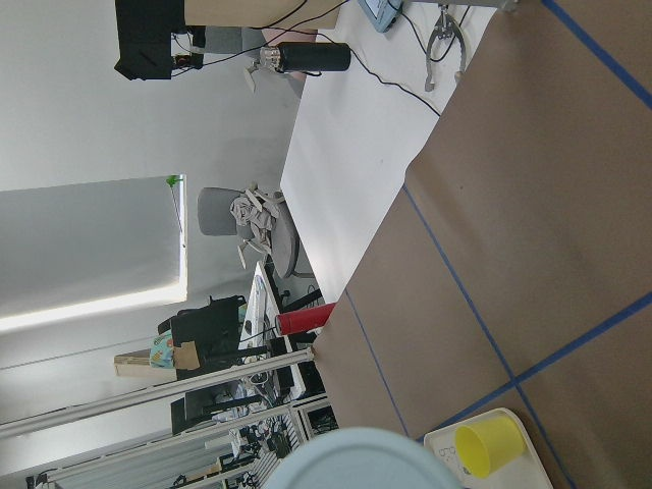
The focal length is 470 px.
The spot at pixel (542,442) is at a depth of 67.9 cm.
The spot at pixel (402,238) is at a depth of 93.8 cm.
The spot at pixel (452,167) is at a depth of 76.7 cm.
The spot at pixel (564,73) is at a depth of 55.9 cm.
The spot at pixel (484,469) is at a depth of 68.6 cm.
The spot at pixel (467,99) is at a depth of 71.5 cm.
